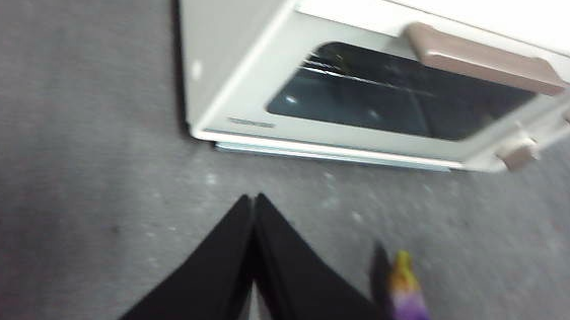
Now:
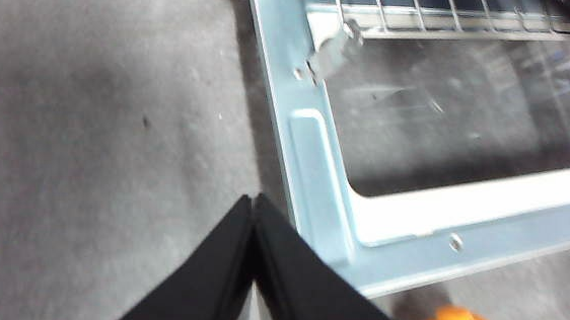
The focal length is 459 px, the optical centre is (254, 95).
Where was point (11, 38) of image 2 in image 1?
[26, 161]
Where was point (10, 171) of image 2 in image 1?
[10, 258]
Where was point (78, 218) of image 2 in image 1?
[55, 299]
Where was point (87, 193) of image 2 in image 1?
[64, 280]
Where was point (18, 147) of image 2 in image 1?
[19, 241]
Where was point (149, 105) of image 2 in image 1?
[119, 216]
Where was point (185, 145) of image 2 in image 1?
[143, 248]
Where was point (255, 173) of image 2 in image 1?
hidden
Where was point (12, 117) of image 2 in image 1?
[18, 218]
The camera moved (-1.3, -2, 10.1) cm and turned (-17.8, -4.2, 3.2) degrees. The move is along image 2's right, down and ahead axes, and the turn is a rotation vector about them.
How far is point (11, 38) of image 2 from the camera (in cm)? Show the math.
Same point in image 1: (26, 161)
Lens distortion: small
With the camera's turn undone = (26, 161) rotated by (17.8, 4.2, -3.2) degrees = (67, 29)
Parallax in x = 67 - 11 = 56 px
Pixels from centre = 67 - 254 = -187 px
Depth = (focal length * move right - pixels from centre * move ahead) / parallax = (459 * (-1.3) - (-187) * 10.1) / 56 = (-596.7 - (-1888.7)) / 56 = 1292 / 56 = 23.1 cm
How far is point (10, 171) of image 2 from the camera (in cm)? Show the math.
Same point in image 1: (10, 258)
Lens distortion: small
With the camera's turn undone = (10, 258) rotated by (17.8, 4.2, -3.2) degrees = (69, 117)
Parallax in x = 69 - 10 = 59 px
Pixels from centre = 69 - 254 = -185 px
Depth = (focal length * move right - pixels from centre * move ahead) / parallax = (459 * (-1.3) - (-185) * 10.1) / 59 = (-596.7 - (-1868.5)) / 59 = 1271.8 / 59 = 21.6 cm
